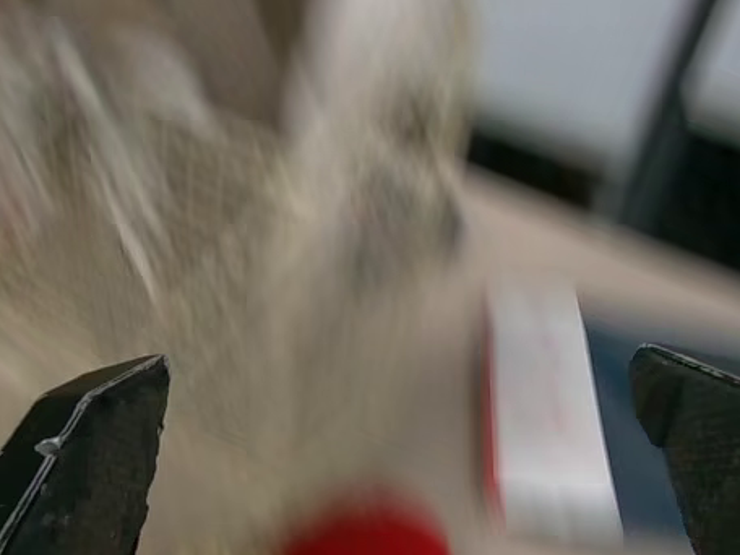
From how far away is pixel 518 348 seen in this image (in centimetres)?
36.2

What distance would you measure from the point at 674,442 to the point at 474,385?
0.291 m

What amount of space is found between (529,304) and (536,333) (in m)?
0.028

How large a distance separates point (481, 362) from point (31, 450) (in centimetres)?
35.3

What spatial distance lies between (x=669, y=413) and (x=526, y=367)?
26.1 cm

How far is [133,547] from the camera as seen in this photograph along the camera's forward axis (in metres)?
0.083

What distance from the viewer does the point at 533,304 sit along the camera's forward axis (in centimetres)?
39.8

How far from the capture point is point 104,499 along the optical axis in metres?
0.074

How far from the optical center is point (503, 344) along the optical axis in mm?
362

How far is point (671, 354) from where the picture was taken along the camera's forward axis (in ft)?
0.312

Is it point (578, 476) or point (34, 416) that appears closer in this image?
point (34, 416)

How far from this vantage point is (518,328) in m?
0.376

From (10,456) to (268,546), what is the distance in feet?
0.608

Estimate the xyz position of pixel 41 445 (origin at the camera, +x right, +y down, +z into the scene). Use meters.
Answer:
(-0.035, 0.018, 0.065)

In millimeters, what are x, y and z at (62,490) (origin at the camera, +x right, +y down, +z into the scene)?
(-32, 22, 63)

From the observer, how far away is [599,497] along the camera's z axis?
0.993 ft

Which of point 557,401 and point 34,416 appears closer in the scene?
point 34,416

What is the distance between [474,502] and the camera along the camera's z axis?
31.0 cm

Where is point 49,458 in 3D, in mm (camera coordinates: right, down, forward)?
(-33, 19, 63)
